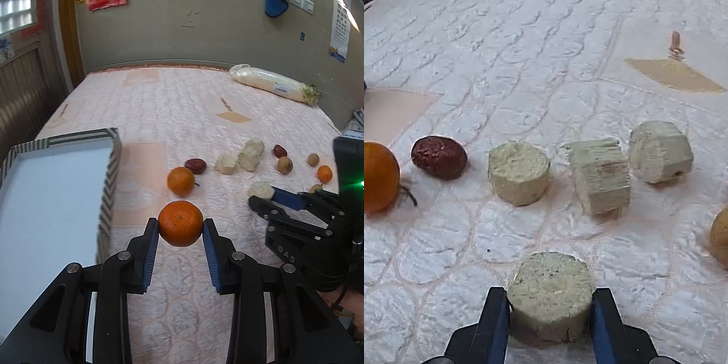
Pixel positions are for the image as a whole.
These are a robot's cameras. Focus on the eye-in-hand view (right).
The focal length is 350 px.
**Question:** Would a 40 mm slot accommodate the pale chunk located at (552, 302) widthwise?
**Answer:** yes

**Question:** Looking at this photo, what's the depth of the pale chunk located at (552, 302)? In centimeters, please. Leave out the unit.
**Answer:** 11.1

